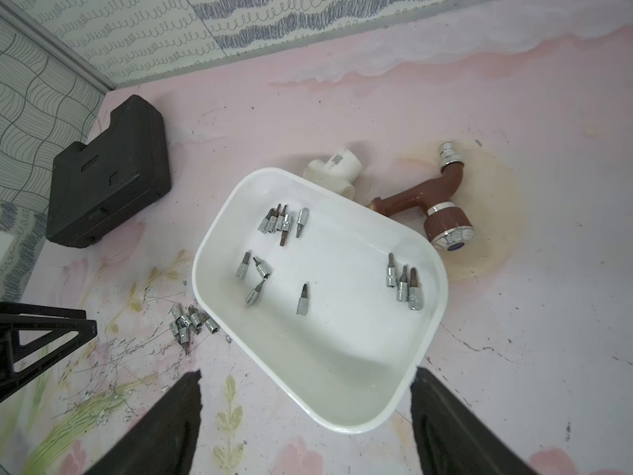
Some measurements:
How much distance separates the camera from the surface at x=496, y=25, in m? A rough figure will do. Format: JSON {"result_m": 0.33}
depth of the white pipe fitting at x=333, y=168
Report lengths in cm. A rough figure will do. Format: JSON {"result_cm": 31}
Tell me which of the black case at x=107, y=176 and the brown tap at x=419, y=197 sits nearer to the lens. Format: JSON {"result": "brown tap"}
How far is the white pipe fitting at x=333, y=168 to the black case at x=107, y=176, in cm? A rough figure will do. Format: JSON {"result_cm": 38}
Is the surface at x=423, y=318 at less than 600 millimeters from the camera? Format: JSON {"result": true}
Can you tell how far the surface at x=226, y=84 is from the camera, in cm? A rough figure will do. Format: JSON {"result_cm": 48}
